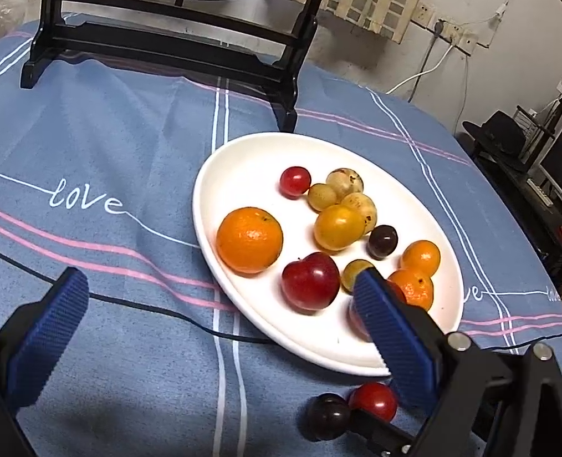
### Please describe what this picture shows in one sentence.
The picture shows an oval white dish holding assorted round fruit-like objects on a table covered with a patterned blue cloth, with gripper fingers visible in the foreground and further round objects near them.

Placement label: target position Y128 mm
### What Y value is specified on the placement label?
The placement label specifies a value of Y128 mm.

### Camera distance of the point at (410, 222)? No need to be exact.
349 millimeters.

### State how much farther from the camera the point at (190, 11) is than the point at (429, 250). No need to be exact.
60 millimeters.

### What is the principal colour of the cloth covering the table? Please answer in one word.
Blue

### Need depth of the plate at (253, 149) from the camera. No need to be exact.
314 millimeters.

